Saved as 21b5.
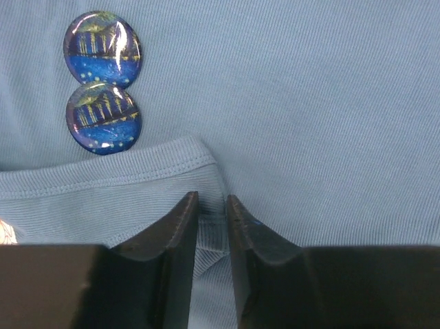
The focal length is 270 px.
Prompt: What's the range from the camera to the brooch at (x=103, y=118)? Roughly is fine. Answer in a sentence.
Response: The range from the camera to the brooch at (x=103, y=118) is 16 cm.

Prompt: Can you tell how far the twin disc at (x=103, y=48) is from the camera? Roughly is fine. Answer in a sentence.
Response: The twin disc at (x=103, y=48) lies at roughly 15 cm from the camera.

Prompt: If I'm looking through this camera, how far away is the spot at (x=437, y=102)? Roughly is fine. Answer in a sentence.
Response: The z-distance from the camera to the spot at (x=437, y=102) is 16 cm.

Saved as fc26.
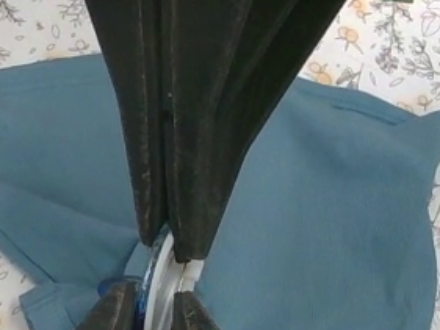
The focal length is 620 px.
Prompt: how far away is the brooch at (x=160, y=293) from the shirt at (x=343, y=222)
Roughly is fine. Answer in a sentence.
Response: The distance from the shirt at (x=343, y=222) to the brooch at (x=160, y=293) is 28 cm.

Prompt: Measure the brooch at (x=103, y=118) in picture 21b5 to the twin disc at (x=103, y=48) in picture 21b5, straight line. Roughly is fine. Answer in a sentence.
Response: The twin disc at (x=103, y=48) in picture 21b5 lies at a distance from the brooch at (x=103, y=118) in picture 21b5 of about 4 cm.

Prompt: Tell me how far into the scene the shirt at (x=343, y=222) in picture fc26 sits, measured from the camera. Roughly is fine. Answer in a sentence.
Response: The shirt at (x=343, y=222) in picture fc26 sits 40 cm from the camera.

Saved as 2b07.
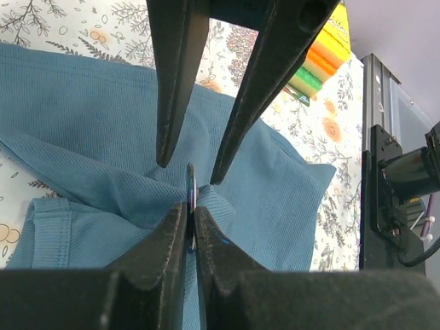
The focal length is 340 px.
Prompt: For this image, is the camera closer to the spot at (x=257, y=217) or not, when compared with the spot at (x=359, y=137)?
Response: Yes.

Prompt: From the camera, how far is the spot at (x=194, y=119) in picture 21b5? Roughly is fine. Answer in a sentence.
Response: Relative to the camera, the spot at (x=194, y=119) in picture 21b5 sits at a depth of 16 cm.

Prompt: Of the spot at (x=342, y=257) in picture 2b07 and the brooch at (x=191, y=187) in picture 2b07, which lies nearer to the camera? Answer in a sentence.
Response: Looking at the spot at (x=342, y=257) in picture 2b07 and the brooch at (x=191, y=187) in picture 2b07, the camera sits closer to the brooch at (x=191, y=187) in picture 2b07.

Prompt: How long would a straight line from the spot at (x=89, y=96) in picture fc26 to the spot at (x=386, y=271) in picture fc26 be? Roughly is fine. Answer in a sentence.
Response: The segment joining the spot at (x=89, y=96) in picture fc26 and the spot at (x=386, y=271) in picture fc26 has a length of 22 cm.

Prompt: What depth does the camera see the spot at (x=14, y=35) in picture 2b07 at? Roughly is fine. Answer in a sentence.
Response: The spot at (x=14, y=35) in picture 2b07 has a depth from the camera of 24 cm.

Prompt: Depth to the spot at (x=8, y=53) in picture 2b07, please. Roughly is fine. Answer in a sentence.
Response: The depth of the spot at (x=8, y=53) in picture 2b07 is 23 cm.

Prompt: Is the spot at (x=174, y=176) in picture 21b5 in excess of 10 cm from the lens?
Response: Yes.

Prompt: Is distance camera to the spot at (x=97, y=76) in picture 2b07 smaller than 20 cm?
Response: No.

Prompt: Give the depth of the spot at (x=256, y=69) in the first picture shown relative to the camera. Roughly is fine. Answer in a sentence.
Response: The camera sees the spot at (x=256, y=69) in the first picture shown at a depth of 16 cm.

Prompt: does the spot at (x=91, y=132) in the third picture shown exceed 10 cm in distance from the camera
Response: Yes.

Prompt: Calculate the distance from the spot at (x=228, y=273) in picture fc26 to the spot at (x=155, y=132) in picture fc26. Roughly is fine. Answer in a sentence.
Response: The real-world distance between the spot at (x=228, y=273) in picture fc26 and the spot at (x=155, y=132) in picture fc26 is approximately 25 cm.

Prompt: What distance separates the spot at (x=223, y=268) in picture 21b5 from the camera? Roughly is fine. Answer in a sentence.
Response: Seen from the camera, the spot at (x=223, y=268) in picture 21b5 lies at a depth of 17 cm.

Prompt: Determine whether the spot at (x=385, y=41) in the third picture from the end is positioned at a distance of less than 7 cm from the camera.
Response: No.

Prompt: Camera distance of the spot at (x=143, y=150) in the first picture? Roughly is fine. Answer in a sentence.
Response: Measured from the camera, the spot at (x=143, y=150) in the first picture is 16 cm away.

